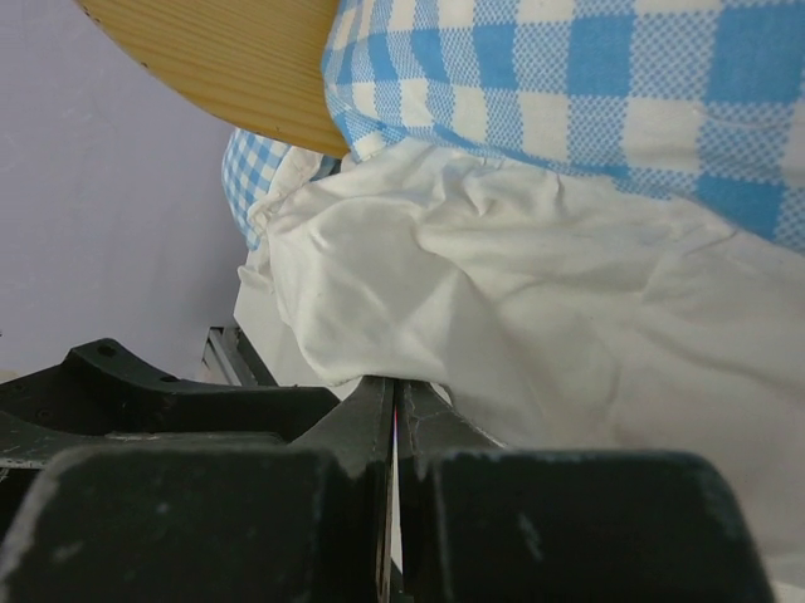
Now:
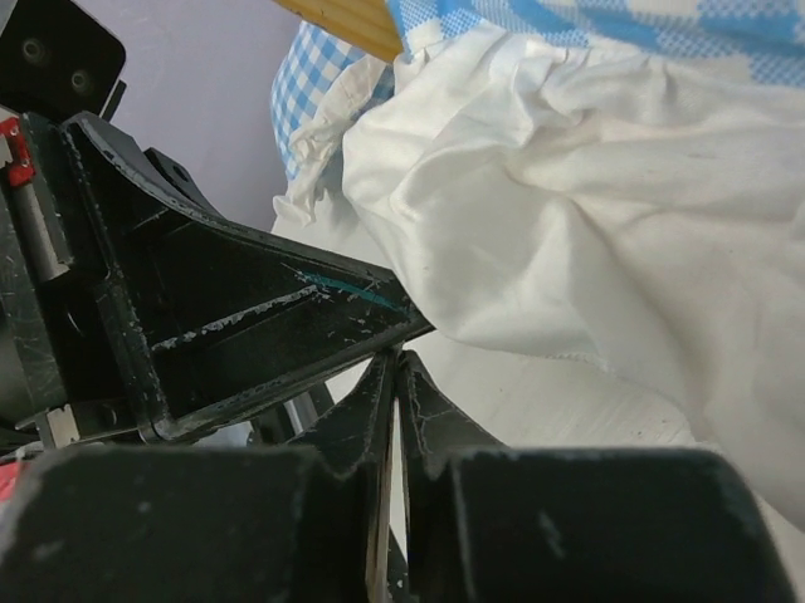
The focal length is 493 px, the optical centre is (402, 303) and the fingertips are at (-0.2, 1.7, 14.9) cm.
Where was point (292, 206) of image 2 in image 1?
[257, 275]
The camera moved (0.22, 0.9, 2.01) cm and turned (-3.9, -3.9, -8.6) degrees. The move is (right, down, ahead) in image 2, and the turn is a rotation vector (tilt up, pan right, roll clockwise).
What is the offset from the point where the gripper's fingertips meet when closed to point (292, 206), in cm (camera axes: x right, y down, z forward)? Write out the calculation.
Same point in image 1: (257, 275)
Lens distortion: small
Corrected for the turn = (257, 275) rotated by (3.9, 3.9, 8.6) degrees = (300, 223)
Shift in y = 223 - 206 = 17 px
Pixels from centre = 223 - 303 = -80 px
Depth = (focal length · move down - pixels from centre · move ahead) / shift = (493 · 0.9 - (-80) · 2.01) / 17 = (443.7 - (-160.8)) / 17 = 604.5 / 17 = 35.6 cm
Right of the camera = (x - centre x) · depth / focal length = (292 - 402) · 35.6 / 493 = -7.9 cm
Down from the camera = (y - centre y) · depth / focal length = (206 - 303) · 35.6 / 493 = -7.0 cm
Offset = (right, down, depth) - fingertips = (-7.9, -7.0, 35.6) - (-0.2, 1.7, 14.9) = (-7.7, -8.7, 20.7) cm
Is that point where the fingertips would close? no
